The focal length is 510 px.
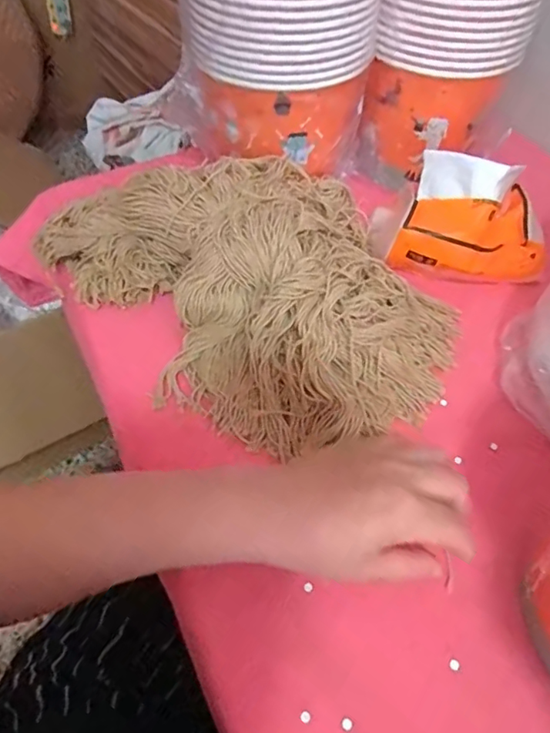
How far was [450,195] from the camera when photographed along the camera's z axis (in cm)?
44.8

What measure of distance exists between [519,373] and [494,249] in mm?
129

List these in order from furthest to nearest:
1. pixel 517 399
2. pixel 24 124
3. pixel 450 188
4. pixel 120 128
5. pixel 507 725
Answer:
pixel 24 124 > pixel 120 128 > pixel 450 188 > pixel 517 399 > pixel 507 725

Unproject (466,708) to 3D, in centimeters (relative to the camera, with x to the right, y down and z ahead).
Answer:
(10.6, 19.0, 28.5)

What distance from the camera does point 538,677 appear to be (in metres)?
0.295

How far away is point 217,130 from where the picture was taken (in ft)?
1.623

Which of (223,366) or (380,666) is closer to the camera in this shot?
(380,666)

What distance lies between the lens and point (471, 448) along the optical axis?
1.259ft

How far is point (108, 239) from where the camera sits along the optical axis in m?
0.448

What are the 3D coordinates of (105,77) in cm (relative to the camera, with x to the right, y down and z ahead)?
(-60.9, -103.8, 184.1)

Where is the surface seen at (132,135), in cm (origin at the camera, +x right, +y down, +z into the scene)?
(-28.2, -45.6, 101.1)

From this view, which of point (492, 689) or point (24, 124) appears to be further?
point (24, 124)

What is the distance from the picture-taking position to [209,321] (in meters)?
0.415

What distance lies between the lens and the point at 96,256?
450 millimetres

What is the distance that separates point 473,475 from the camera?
0.371 metres

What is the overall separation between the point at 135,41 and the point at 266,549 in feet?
6.635

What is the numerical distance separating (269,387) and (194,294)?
0.101 metres

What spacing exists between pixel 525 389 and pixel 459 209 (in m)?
0.164

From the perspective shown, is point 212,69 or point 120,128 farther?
point 120,128

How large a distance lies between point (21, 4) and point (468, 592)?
1.959 metres

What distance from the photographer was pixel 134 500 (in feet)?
0.969

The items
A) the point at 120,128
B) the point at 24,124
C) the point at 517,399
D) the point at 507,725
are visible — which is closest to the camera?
the point at 507,725

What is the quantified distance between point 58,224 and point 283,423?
0.285 m
